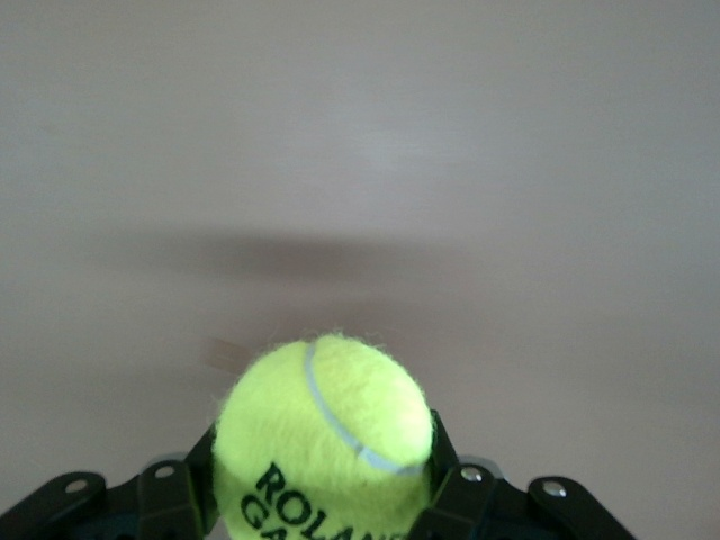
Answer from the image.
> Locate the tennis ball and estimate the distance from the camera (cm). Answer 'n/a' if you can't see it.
<325, 434>, 11 cm
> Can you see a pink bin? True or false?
False.
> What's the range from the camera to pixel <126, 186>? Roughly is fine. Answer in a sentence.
The distance from the camera to pixel <126, 186> comes out to 31 cm.
